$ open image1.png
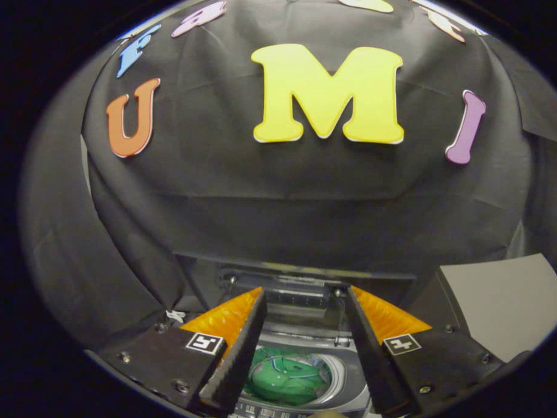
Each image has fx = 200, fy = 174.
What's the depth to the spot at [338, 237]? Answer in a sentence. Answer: The distance between the camera and the spot at [338, 237] comes out to 56.0 cm.
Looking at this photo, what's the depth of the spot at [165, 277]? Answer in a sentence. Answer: Along the camera's viewing axis, the spot at [165, 277] is 81.9 cm out.
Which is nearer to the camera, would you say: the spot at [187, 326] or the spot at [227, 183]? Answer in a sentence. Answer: Out of the spot at [187, 326] and the spot at [227, 183], closest to the camera is the spot at [187, 326].
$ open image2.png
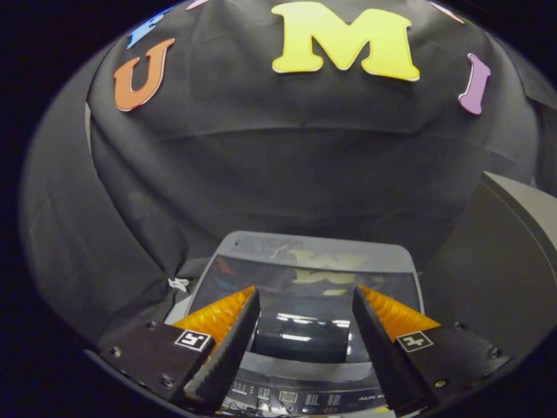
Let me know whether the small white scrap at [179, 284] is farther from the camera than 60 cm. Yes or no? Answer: Yes.
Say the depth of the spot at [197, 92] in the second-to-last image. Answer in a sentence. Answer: The z-distance from the camera to the spot at [197, 92] in the second-to-last image is 39.1 cm.
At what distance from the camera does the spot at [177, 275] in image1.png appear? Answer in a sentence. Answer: From the lens, the spot at [177, 275] in image1.png is about 81.4 cm away.
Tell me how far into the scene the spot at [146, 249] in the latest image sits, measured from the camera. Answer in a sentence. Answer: The distance between the lens and the spot at [146, 249] in the latest image is 82.7 cm.
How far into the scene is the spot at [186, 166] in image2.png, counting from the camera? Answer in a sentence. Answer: The spot at [186, 166] in image2.png has a depth from the camera of 57.7 cm.
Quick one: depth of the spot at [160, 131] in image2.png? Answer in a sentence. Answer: Seen from the camera, the spot at [160, 131] in image2.png lies at a depth of 49.6 cm.
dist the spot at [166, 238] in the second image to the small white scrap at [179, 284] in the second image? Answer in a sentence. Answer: The segment joining the spot at [166, 238] in the second image and the small white scrap at [179, 284] in the second image has a length of 39.6 cm.
